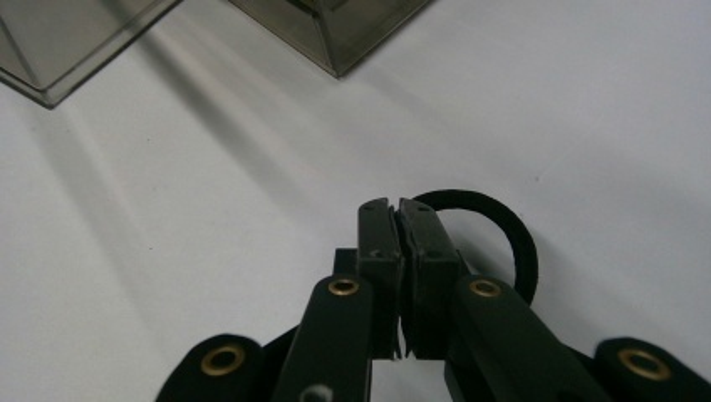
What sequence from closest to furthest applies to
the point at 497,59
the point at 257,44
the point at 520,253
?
1. the point at 520,253
2. the point at 497,59
3. the point at 257,44

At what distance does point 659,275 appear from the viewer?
0.114m

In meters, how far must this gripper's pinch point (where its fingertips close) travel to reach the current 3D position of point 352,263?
0.030

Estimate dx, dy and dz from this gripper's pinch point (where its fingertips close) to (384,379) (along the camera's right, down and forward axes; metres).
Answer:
(0.001, 0.051, 0.004)

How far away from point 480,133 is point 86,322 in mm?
175

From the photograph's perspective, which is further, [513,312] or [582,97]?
[582,97]

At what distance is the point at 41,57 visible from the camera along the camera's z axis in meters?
0.094

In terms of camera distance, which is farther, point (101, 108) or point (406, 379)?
point (101, 108)

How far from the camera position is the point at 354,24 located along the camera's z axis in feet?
0.499

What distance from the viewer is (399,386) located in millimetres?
114

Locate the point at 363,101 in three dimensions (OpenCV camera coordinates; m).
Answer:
(0.004, -0.045, 0.164)

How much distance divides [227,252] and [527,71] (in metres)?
0.147

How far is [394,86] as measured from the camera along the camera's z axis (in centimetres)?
16.4

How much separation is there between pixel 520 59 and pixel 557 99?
0.026 m

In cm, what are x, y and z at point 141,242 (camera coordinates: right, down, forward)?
(-9.1, 1.8, 15.5)

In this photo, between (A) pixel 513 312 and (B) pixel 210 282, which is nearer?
(A) pixel 513 312

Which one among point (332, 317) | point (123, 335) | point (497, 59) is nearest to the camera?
point (332, 317)

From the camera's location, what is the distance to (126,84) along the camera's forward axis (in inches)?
7.80

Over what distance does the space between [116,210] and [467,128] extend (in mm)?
158

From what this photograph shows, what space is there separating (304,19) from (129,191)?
111 millimetres

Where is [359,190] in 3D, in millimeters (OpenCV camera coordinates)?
(2, -4, 146)

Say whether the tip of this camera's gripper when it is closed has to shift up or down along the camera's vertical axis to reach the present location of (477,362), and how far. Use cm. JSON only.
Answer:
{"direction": "down", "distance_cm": 1.9}

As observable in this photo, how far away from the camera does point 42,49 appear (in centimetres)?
9.3

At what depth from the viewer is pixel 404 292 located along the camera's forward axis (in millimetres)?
80

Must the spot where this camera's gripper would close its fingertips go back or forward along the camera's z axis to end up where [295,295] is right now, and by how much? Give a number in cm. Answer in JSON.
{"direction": "forward", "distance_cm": 2.1}

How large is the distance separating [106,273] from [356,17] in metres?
0.149

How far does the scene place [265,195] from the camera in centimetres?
15.3
